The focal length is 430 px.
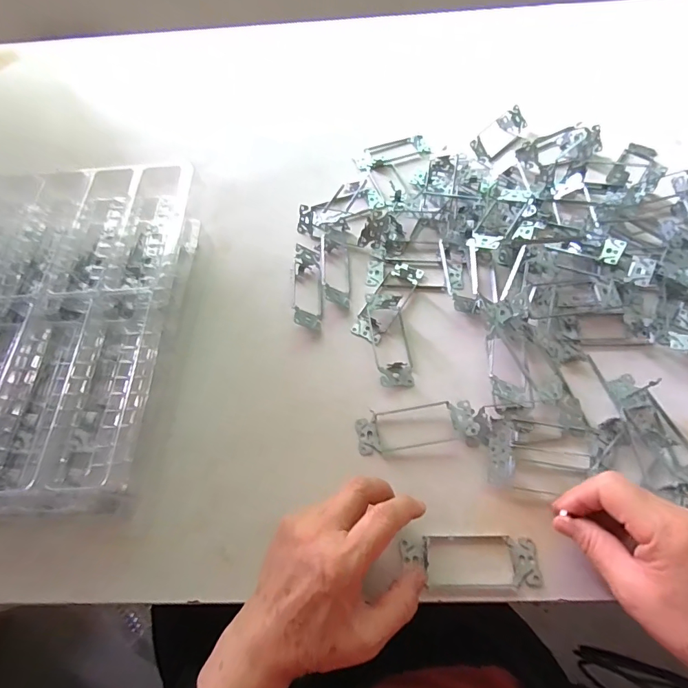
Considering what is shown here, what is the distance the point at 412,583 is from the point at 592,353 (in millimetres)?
278

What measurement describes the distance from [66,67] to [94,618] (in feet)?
3.81

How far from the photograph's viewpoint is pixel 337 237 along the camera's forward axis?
1.677 feet

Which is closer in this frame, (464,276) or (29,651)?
(464,276)

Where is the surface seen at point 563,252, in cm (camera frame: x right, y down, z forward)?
(23.7, -9.9, 46.7)

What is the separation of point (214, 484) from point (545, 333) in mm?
348

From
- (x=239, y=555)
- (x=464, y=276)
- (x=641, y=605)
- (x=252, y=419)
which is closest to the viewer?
(x=641, y=605)

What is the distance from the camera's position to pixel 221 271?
517 mm

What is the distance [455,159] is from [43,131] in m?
0.66

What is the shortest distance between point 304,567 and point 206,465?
15.2 cm

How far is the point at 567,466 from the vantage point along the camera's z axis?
37.1 centimetres

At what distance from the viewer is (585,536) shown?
0.32 metres

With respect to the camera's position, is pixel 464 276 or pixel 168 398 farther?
pixel 464 276

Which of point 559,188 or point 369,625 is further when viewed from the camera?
point 559,188

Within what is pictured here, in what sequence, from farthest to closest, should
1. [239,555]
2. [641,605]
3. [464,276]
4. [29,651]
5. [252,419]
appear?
1. [29,651]
2. [464,276]
3. [252,419]
4. [239,555]
5. [641,605]

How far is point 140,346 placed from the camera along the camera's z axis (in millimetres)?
371

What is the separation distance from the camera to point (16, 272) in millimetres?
439

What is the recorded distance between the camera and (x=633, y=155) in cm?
55.3

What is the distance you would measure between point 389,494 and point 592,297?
28.6 cm

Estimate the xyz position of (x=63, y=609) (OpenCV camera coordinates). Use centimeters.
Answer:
(-63.4, 60.1, 97.6)

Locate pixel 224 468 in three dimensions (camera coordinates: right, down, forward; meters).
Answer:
(-0.110, 0.115, 0.398)

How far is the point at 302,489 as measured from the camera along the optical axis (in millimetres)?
384

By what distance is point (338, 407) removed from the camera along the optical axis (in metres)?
0.41
